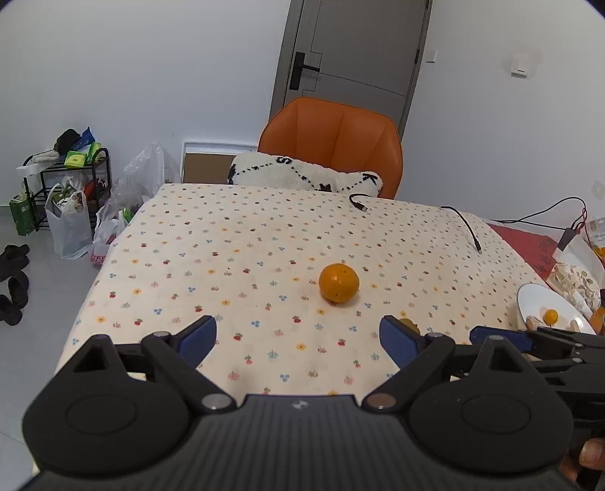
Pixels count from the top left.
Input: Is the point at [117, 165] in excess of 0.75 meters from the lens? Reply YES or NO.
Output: YES
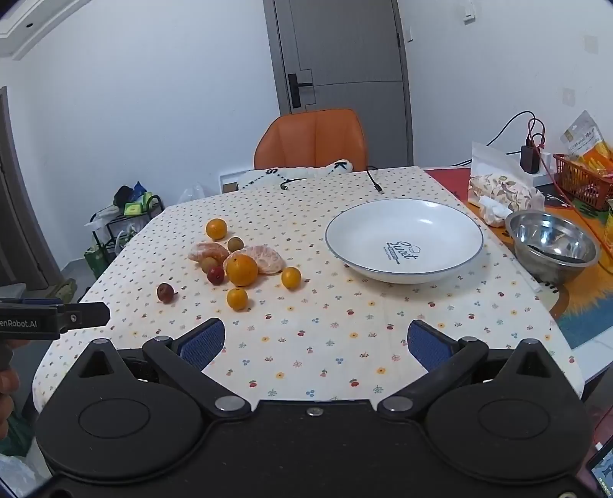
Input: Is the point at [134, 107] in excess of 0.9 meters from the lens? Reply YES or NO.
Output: YES
